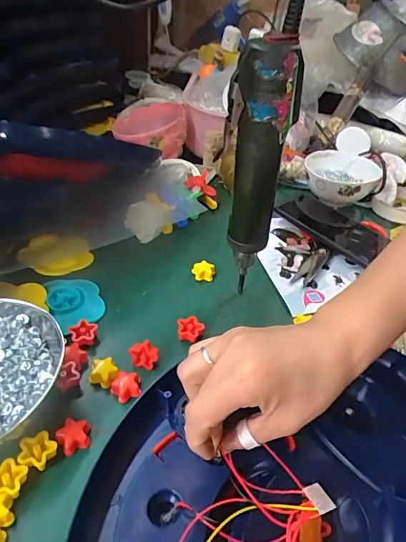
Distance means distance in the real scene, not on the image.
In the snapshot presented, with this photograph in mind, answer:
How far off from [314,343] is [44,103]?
602 millimetres

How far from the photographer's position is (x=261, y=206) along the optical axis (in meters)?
0.384

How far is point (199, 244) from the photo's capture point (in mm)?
537

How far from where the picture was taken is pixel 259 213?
0.388 metres

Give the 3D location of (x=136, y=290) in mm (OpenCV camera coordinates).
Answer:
(-75, 22, 464)

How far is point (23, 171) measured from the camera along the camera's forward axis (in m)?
0.419

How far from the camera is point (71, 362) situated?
364 millimetres

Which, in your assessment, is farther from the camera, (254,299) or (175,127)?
(175,127)

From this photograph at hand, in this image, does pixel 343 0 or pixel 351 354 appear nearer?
pixel 351 354

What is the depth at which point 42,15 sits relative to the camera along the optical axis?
2.071ft

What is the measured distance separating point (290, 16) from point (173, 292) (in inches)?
11.14

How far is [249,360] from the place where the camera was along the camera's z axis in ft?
0.805

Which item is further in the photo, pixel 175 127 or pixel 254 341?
pixel 175 127

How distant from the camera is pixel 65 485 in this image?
0.983ft

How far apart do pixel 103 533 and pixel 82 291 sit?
0.242 m

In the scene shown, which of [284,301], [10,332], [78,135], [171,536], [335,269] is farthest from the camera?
[335,269]

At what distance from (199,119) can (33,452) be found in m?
0.530

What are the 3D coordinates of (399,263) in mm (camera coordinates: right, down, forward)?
(145, -6, 305)

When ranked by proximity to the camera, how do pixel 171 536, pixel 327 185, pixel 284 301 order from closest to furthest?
pixel 171 536, pixel 284 301, pixel 327 185

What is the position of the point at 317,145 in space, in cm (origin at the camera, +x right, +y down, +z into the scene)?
(19.8, -21.7, 71.2)

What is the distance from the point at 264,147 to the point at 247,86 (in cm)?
4.9

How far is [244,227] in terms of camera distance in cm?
39.5

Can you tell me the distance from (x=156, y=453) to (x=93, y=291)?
20.6 cm
